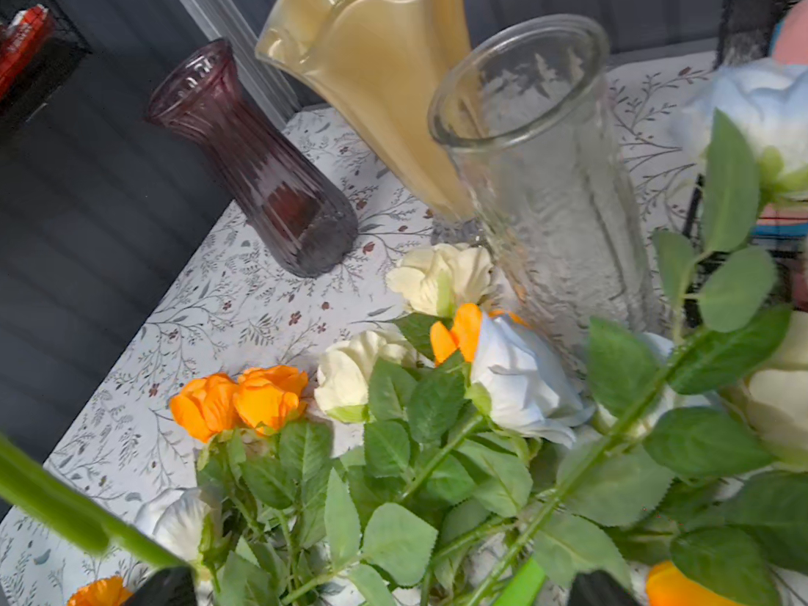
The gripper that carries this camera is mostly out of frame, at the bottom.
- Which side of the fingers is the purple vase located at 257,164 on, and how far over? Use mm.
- 120 mm left.
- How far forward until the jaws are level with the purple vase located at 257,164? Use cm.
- About 39.7 cm.
